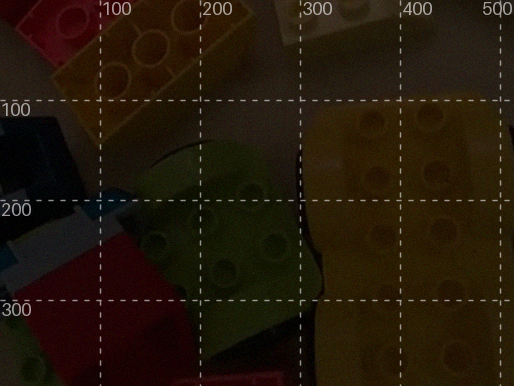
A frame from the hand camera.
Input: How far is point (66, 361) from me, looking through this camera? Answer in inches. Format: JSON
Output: {"value_in": 6.1}
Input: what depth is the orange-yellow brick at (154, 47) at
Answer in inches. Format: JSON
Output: {"value_in": 8.0}
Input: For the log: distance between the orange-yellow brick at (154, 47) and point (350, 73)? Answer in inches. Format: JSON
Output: {"value_in": 2.6}
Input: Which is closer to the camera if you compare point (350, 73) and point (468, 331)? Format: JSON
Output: {"value": "point (468, 331)"}
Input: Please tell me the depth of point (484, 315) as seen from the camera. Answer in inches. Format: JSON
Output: {"value_in": 6.2}
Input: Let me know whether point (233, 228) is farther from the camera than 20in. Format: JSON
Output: {"value": false}
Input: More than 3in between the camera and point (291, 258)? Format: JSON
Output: {"value": true}
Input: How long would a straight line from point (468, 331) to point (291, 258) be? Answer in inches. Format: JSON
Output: {"value_in": 2.0}
